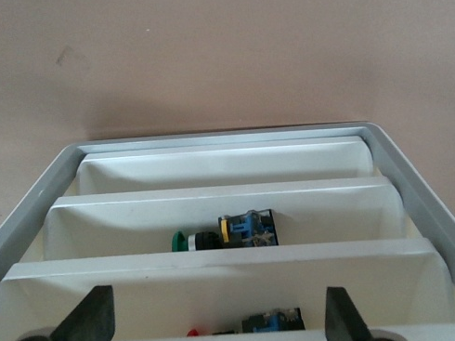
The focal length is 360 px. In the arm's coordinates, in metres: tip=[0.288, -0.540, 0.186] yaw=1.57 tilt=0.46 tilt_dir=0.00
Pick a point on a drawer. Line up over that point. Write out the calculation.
Drawer: at (222, 283)
Going straight down, the gripper lands at: (228, 134)
Error right in the image ≈ -0.001 m
Error up in the image ≈ -0.027 m
Image right, in the arm's axes = (cos(yaw), sin(yaw)) = (cos(1.57), sin(1.57)) = (0.001, 1.000)
Image up, in the arm's axes = (-sin(yaw), cos(yaw)) = (-1.000, 0.001)
Move = error right · image right + error up · image up = -0.001 · (0.001, 1.000) + (-0.027) · (-1.000, 0.001) = (0.027, -0.001) m
Target = tip + move = (0.288, -0.540) + (0.027, -0.001) = (0.315, -0.541) m
Length of the move = √(0.027² + (-0.001)²) = 0.027 m
Lined up before the move (within 0.02 m)? 0.027 ≥ 0.02, so no
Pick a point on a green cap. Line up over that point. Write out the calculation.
Green cap: at (178, 242)
Going straight down, the gripper lands at: (228, 134)
Error right in the image ≈ -0.037 m
Error up in the image ≈ -0.049 m
Image right, in the arm's axes = (cos(yaw), sin(yaw)) = (cos(1.57), sin(1.57)) = (0.001, 1.000)
Image up, in the arm's axes = (-sin(yaw), cos(yaw)) = (-1.000, 0.001)
Move = error right · image right + error up · image up = -0.037 · (0.001, 1.000) + (-0.049) · (-1.000, 0.001) = (0.049, -0.037) m
Target = tip + move = (0.288, -0.540) + (0.049, -0.037) = (0.337, -0.577) m
Length of the move = √(0.049² + (-0.037)²) = 0.061 m
Lined up before the move (within 0.02 m)? 0.061 ≥ 0.02, so no
